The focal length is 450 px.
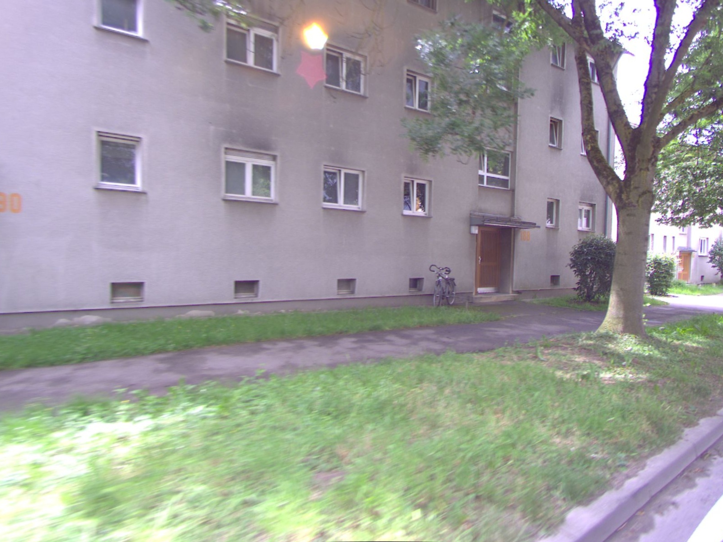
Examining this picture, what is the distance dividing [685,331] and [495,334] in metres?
3.53

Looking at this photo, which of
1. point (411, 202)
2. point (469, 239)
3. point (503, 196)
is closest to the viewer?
point (411, 202)

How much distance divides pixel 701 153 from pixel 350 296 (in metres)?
12.2

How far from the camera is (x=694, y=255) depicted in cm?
2946

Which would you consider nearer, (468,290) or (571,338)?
(571,338)

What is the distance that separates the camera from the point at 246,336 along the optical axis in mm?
7216

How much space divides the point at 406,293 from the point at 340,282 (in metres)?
1.99

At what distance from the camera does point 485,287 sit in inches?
574

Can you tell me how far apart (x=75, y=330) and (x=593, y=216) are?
17017mm

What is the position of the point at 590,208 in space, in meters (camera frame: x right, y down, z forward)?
(9.06, -2.37, 17.26)

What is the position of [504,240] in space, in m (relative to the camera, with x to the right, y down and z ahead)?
(4.81, -0.99, 14.80)

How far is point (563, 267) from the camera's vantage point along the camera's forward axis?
52.3ft

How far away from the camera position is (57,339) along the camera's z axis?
265 inches

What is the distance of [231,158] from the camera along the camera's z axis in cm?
977

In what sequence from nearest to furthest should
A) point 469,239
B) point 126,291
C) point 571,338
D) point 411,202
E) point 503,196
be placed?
point 571,338
point 126,291
point 411,202
point 469,239
point 503,196

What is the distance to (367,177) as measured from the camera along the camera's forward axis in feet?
37.3

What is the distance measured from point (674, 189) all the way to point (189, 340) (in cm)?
1513

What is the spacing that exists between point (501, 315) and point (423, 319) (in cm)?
257

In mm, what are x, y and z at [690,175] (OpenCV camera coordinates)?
(10625, -2958, 13944)

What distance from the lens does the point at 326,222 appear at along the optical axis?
10805 millimetres

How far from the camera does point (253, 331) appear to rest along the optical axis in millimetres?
7410

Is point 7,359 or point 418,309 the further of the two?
point 418,309

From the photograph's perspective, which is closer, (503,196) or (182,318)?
(182,318)
